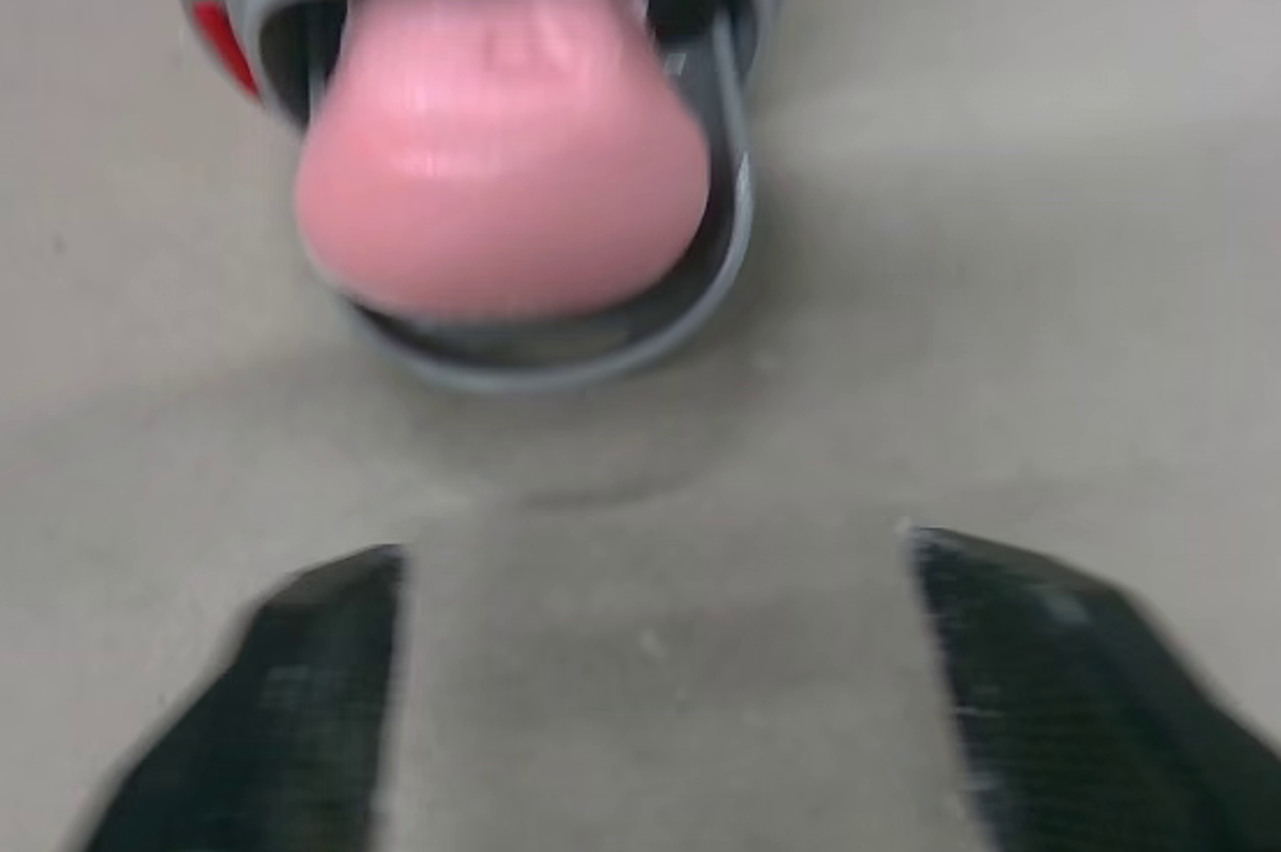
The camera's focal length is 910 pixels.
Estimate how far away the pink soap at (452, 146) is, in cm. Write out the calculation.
Physical size ≈ 4.3 cm
Opposite edges: (304, 154), (702, 134)
Size in pixels = √((702 - 304)² + (154 - 134)²) = 399 px
Distance from the camera = focal length · physical size / size in pixels = 910 · 4.3 / 399 = 9.8 cm
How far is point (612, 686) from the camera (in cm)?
10.9
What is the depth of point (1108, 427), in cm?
11.4
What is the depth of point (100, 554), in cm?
11.3
